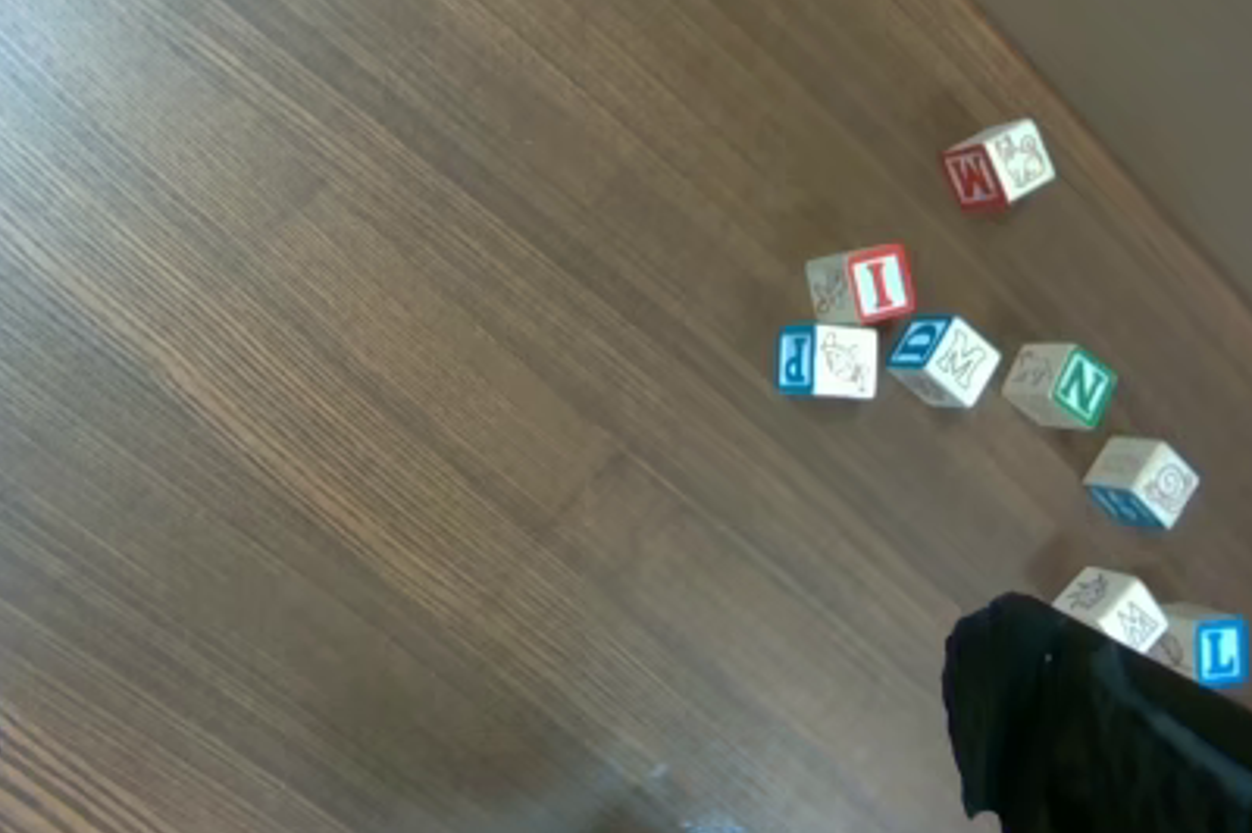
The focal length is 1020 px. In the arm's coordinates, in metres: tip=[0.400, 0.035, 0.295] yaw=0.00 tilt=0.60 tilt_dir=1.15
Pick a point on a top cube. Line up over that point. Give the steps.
Top cube: pixel (996, 164)
Going straight down, the gripper lands at: (269, 442)
Gap right in the image ≈ 0.317 m
Gap up in the image ≈ 0.125 m
Image right, in the arm's axes = (cos(yaw), sin(yaw)) = (cos(0.00), sin(0.00)) = (1.000, 0.000)
Image up, in the arm's axes = (-sin(yaw), cos(yaw)) = (0.000, 1.000)
Move = gap right × image right + gap up × image up = 0.317 × (1.000, 0.000) + 0.125 × (0.000, 1.000) = (0.317, 0.125) m
Target = tip + move = (0.400, 0.035) + (0.317, 0.125) = (0.717, 0.160) m
Distance to move = √(0.317² + 0.125²) = 0.341 m
Lined up before moving (within 0.02 m)? 0.341 ≥ 0.02, so no
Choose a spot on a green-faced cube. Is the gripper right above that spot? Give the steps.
Green-faced cube: pixel (1059, 386)
Going straight down, the gripper lands at: (269, 442)
Gap right in the image ≈ 0.349 m
Gap up in the image ≈ 0.024 m
Image right, in the arm's axes = (cos(yaw), sin(yaw)) = (cos(0.00), sin(0.00)) = (1.000, 0.000)
Image up, in the arm's axes = (-sin(yaw), cos(yaw)) = (0.000, 1.000)
Move = gap right × image right + gap up × image up = 0.349 × (1.000, 0.000) + 0.024 × (0.000, 1.000) = (0.349, 0.024) m
Target = tip + move = (0.400, 0.035) + (0.349, 0.024) = (0.749, 0.059) m
Distance to move = √(0.349² + 0.024²) = 0.350 m
Lined up (within 0.02 m)? 0.350 ≥ 0.02, so no
